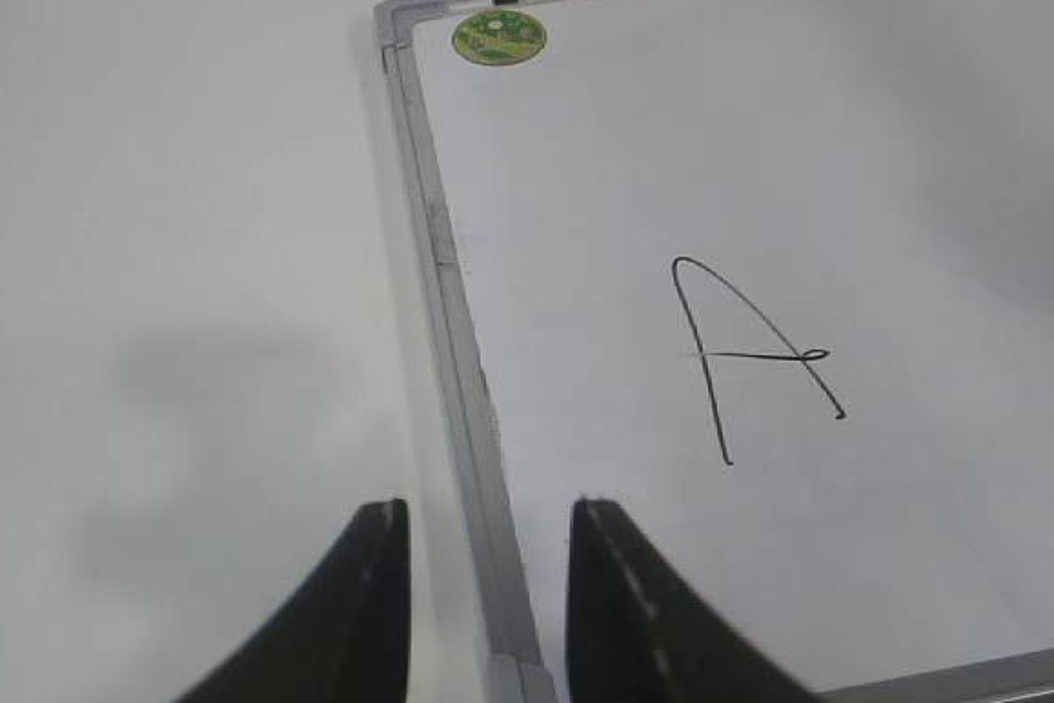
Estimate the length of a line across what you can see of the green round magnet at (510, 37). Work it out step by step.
Actual span ≈ 5.5 cm
Opposite edges: (454, 37), (545, 37)
Span in pixels = 545 - 454 = 91 px
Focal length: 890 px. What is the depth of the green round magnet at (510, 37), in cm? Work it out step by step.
Depth = focal length * actual span / span in pixels = 890 * 5.5 / 91 = 53.8 cm
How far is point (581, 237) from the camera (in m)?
0.436
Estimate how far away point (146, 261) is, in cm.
43.7
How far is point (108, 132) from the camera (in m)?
0.501
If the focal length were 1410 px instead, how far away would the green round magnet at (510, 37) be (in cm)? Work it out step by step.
Depth = focal length * actual span / span in pixels = 1410 * 5.5 / 91 = 85.2 cm
